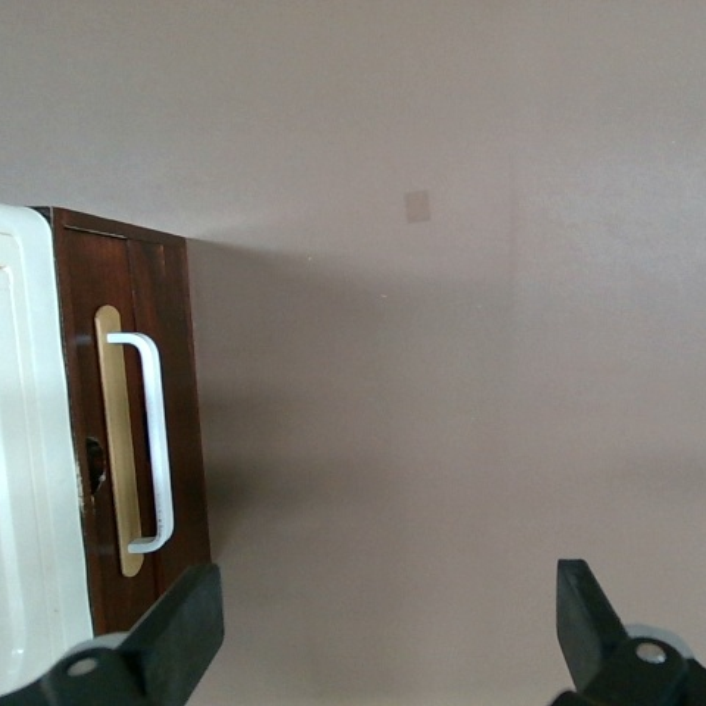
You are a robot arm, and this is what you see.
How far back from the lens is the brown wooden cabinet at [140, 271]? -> Looks like 0.475 meters.
